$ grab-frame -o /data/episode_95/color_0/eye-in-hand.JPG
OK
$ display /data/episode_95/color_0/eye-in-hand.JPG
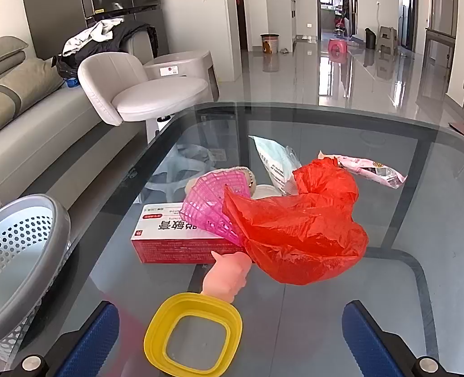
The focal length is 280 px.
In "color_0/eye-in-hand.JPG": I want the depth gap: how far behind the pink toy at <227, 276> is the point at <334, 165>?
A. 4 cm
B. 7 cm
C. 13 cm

A

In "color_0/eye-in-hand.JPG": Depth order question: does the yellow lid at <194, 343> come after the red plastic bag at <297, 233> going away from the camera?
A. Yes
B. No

A

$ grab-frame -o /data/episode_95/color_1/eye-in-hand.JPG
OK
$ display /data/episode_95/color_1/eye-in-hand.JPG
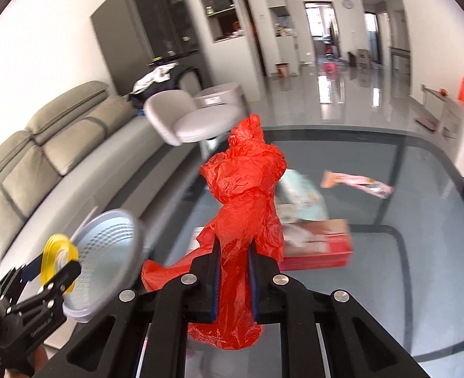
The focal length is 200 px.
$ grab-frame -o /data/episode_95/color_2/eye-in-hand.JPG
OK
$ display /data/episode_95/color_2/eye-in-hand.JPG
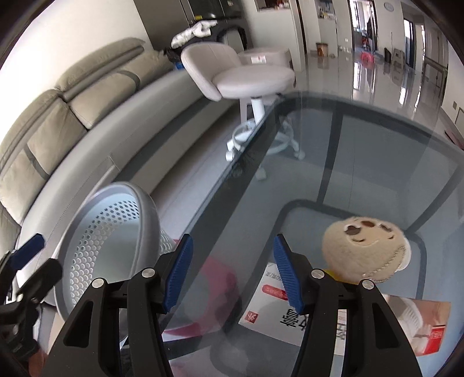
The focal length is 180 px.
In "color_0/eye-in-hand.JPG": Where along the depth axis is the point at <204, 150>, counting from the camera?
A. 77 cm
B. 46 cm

B

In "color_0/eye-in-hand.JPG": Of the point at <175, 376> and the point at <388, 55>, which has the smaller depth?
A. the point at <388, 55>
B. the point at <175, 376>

B

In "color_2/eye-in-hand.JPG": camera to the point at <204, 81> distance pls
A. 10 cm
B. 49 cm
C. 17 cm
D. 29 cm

B

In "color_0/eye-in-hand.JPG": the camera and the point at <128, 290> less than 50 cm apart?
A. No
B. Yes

B

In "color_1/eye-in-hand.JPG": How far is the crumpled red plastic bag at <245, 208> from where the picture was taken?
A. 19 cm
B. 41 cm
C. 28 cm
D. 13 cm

D

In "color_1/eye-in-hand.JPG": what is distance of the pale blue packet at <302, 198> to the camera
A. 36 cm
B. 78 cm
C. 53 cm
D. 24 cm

D

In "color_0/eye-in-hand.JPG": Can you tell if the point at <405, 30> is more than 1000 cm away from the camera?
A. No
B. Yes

A

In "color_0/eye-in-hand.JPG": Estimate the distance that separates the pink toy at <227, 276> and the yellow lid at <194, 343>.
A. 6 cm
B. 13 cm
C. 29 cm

A

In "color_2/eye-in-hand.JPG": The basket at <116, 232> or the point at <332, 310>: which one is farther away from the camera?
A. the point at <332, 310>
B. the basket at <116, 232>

B

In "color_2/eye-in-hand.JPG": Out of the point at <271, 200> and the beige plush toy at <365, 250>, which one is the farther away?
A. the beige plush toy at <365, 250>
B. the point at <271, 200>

B

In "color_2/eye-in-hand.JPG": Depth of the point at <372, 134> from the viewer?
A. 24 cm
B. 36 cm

A

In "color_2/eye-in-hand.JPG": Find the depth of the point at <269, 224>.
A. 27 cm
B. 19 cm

B

